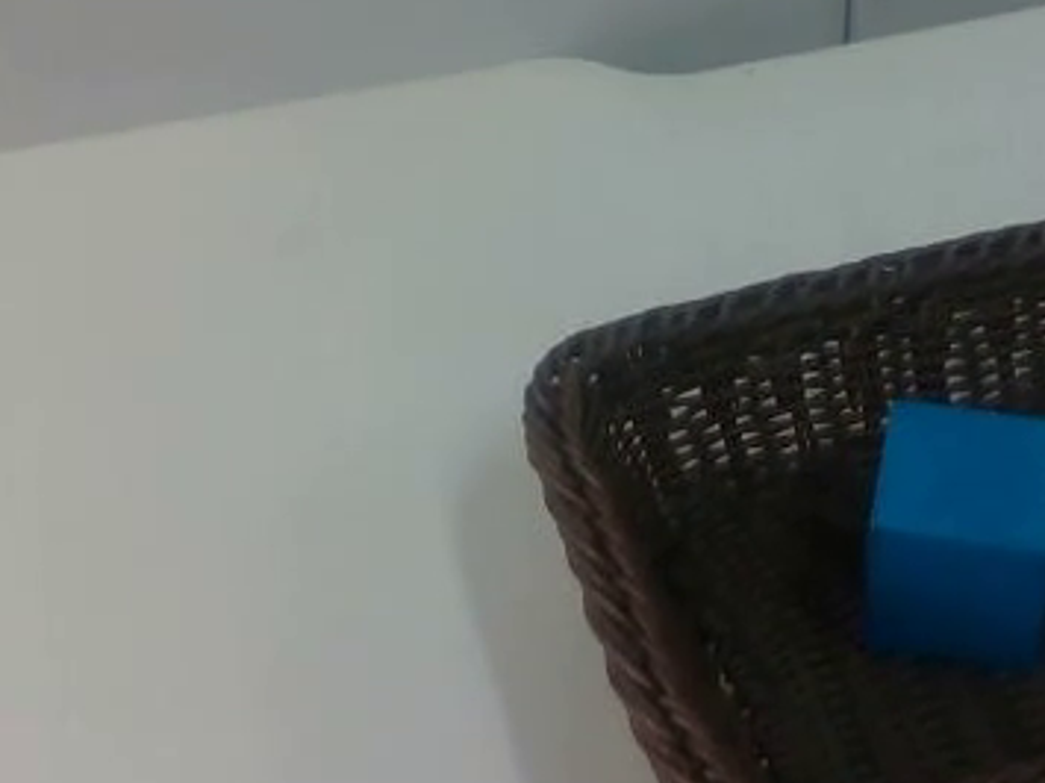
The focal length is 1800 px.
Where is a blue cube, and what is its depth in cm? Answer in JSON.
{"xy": [969, 493], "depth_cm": 47.8}
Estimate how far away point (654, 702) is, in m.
0.43
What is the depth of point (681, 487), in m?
0.54
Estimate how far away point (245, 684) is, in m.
0.52
